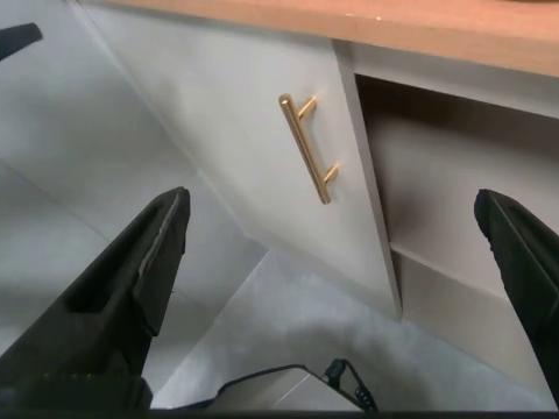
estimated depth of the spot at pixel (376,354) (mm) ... 863
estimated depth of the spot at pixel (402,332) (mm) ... 868
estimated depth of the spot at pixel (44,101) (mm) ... 447
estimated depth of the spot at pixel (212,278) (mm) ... 955
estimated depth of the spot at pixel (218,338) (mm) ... 1027
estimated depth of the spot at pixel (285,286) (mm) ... 1020
